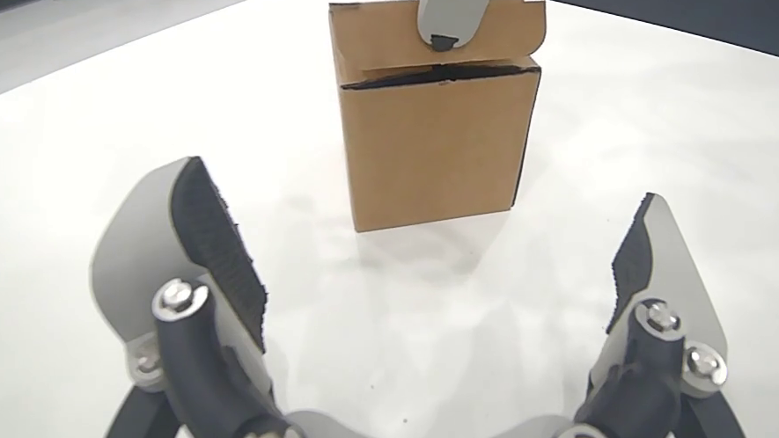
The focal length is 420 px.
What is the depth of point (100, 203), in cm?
22.1
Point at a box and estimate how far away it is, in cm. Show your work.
Pixel: (435, 127)
Edges: (342, 118), (533, 104)
Size in the image = √((533 - 342)² + (118 - 104)²) = 192 px
Physical size ≈ 8.4 cm
Distance = focal length · physical size / size in the image = 420 · 8.4 / 192 = 18.4 cm
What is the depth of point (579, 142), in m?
0.273
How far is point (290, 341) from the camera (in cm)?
16.6
